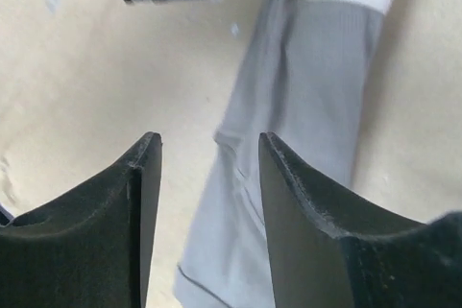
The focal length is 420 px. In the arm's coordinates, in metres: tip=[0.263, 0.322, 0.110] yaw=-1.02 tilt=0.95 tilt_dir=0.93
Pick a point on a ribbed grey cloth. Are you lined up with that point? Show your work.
Ribbed grey cloth: at (295, 100)
Spot straight below the gripper: (286, 119)
Gap right in the picture ≈ 0.005 m
Gap up in the picture ≈ 0.011 m
Picture right, in the arm's axes = (cos(yaw), sin(yaw)) = (cos(-1.02), sin(-1.02)) = (0.523, -0.852)
Picture up, in the arm's axes = (-sin(yaw), cos(yaw)) = (0.852, 0.523)
Move = gap right · picture right + gap up · picture up = 0.005 · (0.523, -0.852) + 0.011 · (0.852, 0.523) = (0.012, 0.001) m
New position = tip + move = (0.263, 0.322) + (0.012, 0.001) = (0.275, 0.323) m
Distance to move = √(0.012² + 0.001²) = 0.012 m
Lined up (within 0.02 m)? 0.012 < 0.02, so yes
